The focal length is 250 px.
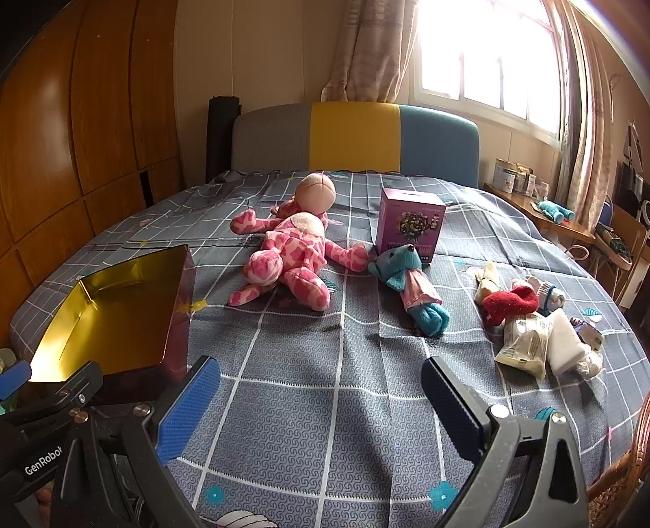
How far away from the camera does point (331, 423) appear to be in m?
0.20

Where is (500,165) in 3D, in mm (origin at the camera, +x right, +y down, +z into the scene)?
(952, -623, 940)

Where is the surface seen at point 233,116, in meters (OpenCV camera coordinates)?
(-0.436, -0.849, 1.007)

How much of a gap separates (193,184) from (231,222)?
1.30 m

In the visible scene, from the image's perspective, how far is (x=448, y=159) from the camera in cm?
85.2

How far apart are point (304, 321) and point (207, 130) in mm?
1235

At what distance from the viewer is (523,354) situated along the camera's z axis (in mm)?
224

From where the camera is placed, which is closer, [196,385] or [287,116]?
[196,385]

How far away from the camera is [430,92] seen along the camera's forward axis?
95.4cm

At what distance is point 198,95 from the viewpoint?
3.352 feet

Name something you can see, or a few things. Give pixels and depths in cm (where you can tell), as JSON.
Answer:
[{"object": "purple carton", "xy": [408, 226], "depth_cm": 38.6}, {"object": "small teal plush", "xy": [410, 280], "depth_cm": 32.2}, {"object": "pink spotted plush", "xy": [295, 254], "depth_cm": 33.0}, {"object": "red plush", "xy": [509, 303], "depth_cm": 26.6}, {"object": "white block", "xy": [564, 345]}, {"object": "empty gold-lined tin box", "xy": [179, 284], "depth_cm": 29.2}]

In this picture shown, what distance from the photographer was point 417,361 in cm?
25.2

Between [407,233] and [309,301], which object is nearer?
[309,301]

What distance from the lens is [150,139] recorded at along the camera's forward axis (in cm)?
94.7

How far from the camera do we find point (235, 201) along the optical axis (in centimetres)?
68.5

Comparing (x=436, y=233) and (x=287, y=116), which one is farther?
(x=287, y=116)

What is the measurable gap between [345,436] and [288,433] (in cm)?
5.0

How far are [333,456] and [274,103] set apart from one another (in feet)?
4.66
